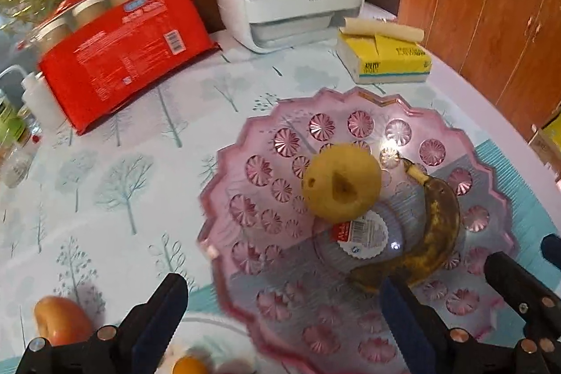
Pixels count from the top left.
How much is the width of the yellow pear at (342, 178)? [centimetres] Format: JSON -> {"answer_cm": 6.9}
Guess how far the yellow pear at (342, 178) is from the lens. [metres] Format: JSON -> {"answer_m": 0.228}
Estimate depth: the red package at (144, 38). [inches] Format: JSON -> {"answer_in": 13.2}
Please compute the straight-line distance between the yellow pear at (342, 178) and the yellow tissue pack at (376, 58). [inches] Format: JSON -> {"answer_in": 9.3}
